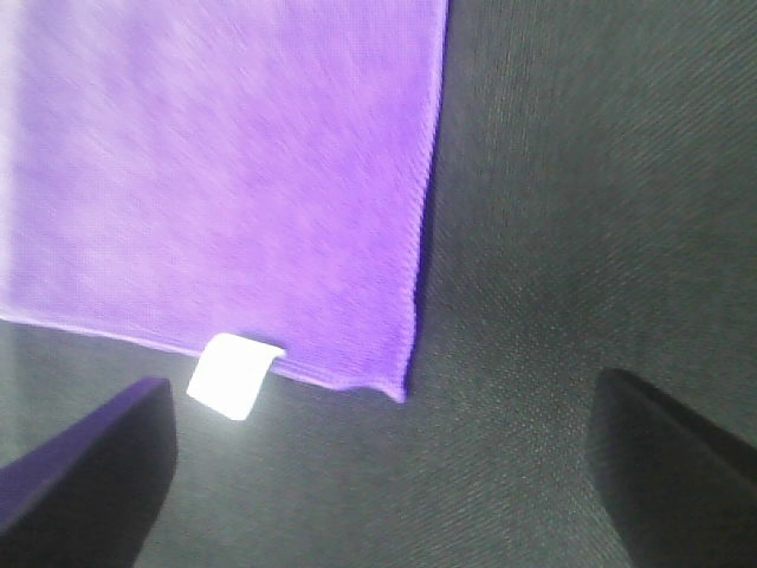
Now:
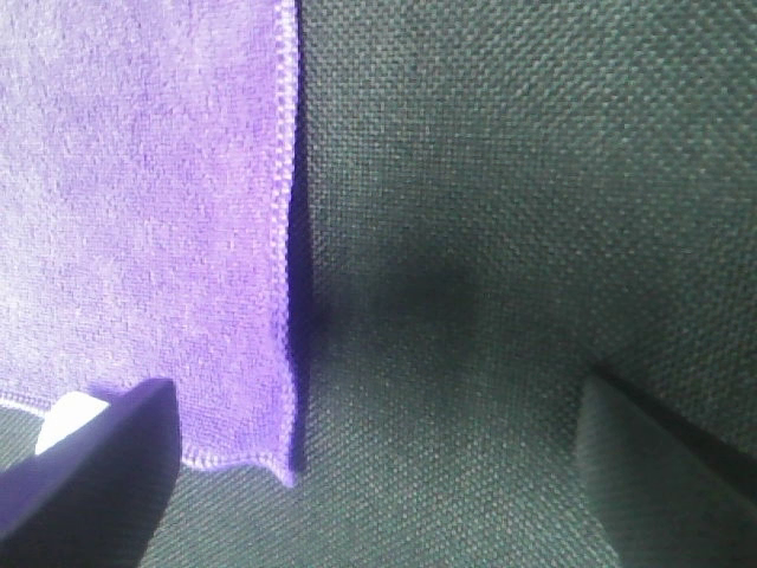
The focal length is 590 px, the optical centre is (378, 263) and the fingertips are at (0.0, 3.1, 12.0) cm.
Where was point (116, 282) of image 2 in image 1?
[278, 250]
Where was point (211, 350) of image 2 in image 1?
[349, 300]
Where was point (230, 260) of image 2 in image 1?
[374, 234]
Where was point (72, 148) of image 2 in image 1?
[258, 153]
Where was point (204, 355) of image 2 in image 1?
[343, 304]
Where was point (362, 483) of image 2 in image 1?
[456, 401]
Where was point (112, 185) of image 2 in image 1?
[287, 179]
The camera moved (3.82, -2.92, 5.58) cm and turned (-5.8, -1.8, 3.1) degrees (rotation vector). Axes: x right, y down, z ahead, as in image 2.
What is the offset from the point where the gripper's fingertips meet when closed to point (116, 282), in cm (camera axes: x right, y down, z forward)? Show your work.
Same point in image 1: (278, 250)
Lens distortion: small
With the camera's turn undone = (278, 250) rotated by (5.8, 1.8, -3.1) degrees = (294, 195)
Disparity in x = 294 − 116 = 178 px
Pixels from centre = 294 − 378 = -84 px
Depth = (focal length × move right − pixels from centre × move ahead) / disparity = (590 × 3.82 − (-84) × 5.58) / 178 = (2253.8 − (-468.72)) / 178 = 2722.52 / 178 = 15.3 cm
Right of the camera = (x − centre x) × depth / focal length = (116 − 378) × 15.3 / 590 = -6.8 cm
Down from the camera = (y − centre y) × depth / focal length = (282 − 263) × 15.3 / 590 = 0.5 cm
From the fingertips = (right, down, depth) − fingertips = (-6.8, 0.5, 15.3) − (0.0, 3.1, 12.0) = (-6.8, -2.6, 3.3) cm
Between the fingers? no
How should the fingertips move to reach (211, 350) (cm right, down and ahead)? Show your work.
Same point in image 1: (349, 300)
Lens distortion: small
With the camera's turn undone = (349, 300) rotated by (5.8, 1.8, -3.1) degrees = (368, 241)
Disparity in x = 368 − 211 = 157 px
Pixels from centre = 368 − 378 = -10 px
Depth = (focal length × move right − pixels from centre × move ahead) / disparity = (590 × 3.82 − (-10) × 5.58) / 157 = (2253.8 − (-55.8)) / 157 = 2309.6 / 157 = 14.7 cm
Right of the camera = (x − centre x) × depth / focal length = (211 − 378) × 14.7 / 590 = -4.2 cm
Down from the camera = (y − centre y) × depth / focal length = (350 − 263) × 14.7 / 590 = 2.2 cm
From the fingertips = (right, down, depth) − fingertips = (-4.2, 2.2, 14.7) − (0.0, 3.1, 12.0) = (-4.2, -0.9, 2.7) cm
Between the fingers? no
